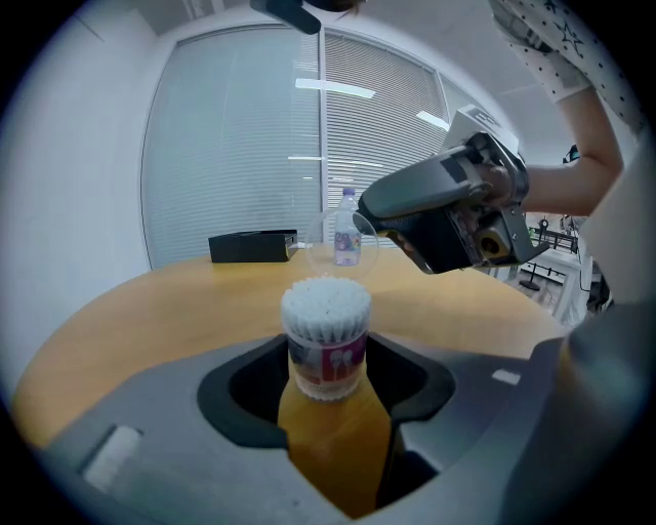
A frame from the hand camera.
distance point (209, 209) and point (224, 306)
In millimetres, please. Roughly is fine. Approx. 722 mm.
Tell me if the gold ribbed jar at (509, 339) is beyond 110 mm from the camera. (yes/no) No gold ribbed jar in view, so I can't say.
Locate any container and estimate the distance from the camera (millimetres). (326, 339), 68 mm
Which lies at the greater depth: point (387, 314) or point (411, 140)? Point (411, 140).
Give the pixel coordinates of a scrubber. This image doesn't seem to have a scrubber in it.
